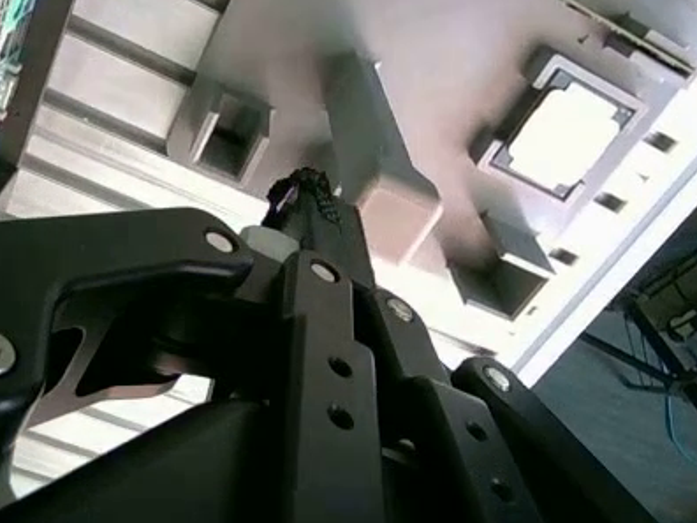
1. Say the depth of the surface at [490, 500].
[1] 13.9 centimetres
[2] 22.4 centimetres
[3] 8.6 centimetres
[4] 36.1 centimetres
[3]
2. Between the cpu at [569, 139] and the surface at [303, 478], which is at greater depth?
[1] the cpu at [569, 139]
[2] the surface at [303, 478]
[1]
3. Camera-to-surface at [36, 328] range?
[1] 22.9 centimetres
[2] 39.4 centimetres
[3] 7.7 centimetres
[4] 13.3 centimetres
[3]
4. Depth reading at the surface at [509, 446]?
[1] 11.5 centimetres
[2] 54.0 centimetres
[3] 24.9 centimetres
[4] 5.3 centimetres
[1]
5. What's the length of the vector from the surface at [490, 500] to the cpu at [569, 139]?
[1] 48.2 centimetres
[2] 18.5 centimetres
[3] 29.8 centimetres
[3]
